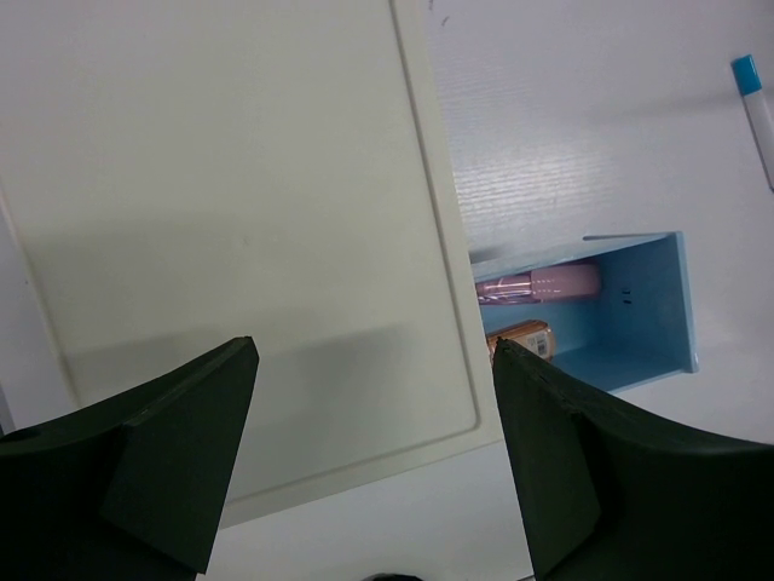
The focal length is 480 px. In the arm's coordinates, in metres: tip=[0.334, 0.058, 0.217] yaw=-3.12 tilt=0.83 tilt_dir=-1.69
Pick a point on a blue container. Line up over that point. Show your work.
Blue container: pixel (627, 338)
Going straight down, the gripper lands at: (356, 329)
Gap right in the image ≈ 0.167 m
Gap up in the image ≈ -0.018 m
Image right, in the arm's axes = (cos(yaw), sin(yaw)) = (cos(-3.12), sin(-3.12)) = (-1.000, -0.022)
Image up, in the arm's axes = (-sin(yaw), cos(yaw)) = (0.022, -1.000)
Move = gap right × image right + gap up × image up = 0.167 × (-1.000, -0.022) + (-0.018) × (0.022, -1.000) = (-0.167, 0.014) m
New position = tip + move = (0.334, 0.058) + (-0.167, 0.014) = (0.167, 0.072) m
Length of the move = √((-0.167)² + 0.014²) = 0.168 m
Lined up to begin with (within 0.02 m)? 0.168 ≥ 0.02, so no
